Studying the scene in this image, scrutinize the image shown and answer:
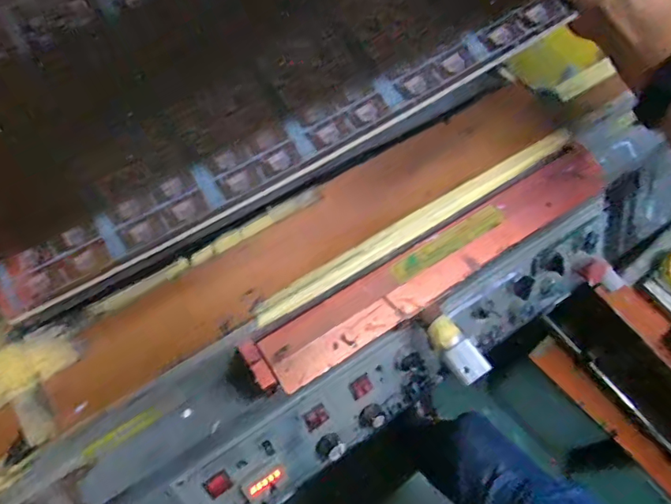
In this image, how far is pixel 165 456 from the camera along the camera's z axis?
1.523 feet

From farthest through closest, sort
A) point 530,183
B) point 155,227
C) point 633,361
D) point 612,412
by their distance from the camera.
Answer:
point 612,412, point 633,361, point 530,183, point 155,227

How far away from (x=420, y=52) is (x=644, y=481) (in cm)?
99.2

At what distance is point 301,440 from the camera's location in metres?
0.554

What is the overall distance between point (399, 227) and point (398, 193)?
3.81 inches

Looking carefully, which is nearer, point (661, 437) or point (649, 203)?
point (649, 203)

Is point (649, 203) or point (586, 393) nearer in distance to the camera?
point (649, 203)

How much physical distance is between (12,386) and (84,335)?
59 millimetres

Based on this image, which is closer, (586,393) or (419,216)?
(419,216)

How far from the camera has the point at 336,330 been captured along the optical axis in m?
0.431

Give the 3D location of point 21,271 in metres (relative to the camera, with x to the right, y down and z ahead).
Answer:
(-0.237, 0.015, 0.387)

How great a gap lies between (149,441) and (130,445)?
17 mm

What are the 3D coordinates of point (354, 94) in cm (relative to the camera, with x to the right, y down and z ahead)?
(1.6, -13.1, 42.6)

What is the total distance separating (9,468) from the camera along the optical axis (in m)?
0.357

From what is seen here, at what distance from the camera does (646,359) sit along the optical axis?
899mm

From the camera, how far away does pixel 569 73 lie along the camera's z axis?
573 mm

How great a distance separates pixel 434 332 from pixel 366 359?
8.5 centimetres

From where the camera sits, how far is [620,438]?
1010 mm

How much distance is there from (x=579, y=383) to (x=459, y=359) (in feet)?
2.251

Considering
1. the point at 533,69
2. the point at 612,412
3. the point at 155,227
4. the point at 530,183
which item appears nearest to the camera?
the point at 155,227

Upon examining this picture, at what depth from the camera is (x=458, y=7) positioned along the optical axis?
16.84 inches

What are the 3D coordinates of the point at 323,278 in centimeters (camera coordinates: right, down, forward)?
(-1.0, 2.2, 43.1)

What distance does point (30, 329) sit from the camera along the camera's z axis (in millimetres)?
401
